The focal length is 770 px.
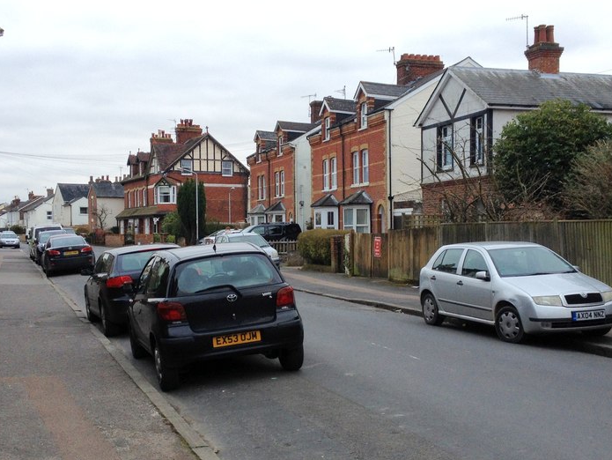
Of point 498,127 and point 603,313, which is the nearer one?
point 603,313

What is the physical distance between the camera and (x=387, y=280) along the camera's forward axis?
2457cm

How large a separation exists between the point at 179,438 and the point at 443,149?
2585 centimetres

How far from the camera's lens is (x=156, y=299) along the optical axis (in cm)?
904

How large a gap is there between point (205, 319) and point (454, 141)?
22.9 meters

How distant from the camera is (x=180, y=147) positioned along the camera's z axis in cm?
7231

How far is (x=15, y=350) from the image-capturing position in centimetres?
1158

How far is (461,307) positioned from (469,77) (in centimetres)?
1876

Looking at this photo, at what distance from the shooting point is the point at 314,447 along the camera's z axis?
20.7ft

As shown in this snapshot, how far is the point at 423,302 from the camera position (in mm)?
14364

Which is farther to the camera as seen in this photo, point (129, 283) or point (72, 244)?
point (72, 244)

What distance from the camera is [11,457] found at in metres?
6.11

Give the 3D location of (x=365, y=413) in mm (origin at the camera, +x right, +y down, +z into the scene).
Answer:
(568, 1743, 7300)

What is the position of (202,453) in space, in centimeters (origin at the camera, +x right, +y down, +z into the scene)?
(-83, 180, 618)

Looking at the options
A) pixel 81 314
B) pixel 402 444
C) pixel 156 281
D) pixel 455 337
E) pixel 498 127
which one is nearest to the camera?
pixel 402 444

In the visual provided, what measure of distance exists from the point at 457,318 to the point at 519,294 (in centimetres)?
209

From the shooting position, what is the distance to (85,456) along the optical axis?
618 centimetres

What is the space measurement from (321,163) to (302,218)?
4930 millimetres

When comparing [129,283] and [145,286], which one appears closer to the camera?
[145,286]

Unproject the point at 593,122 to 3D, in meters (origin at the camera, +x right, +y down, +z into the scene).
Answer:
(8.66, -3.22, 23.41)

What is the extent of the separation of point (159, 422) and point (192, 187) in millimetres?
49799

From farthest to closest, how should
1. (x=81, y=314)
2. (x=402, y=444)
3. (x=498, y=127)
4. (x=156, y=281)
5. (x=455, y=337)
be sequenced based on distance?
(x=498, y=127)
(x=81, y=314)
(x=455, y=337)
(x=156, y=281)
(x=402, y=444)

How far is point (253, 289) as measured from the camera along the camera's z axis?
903 centimetres
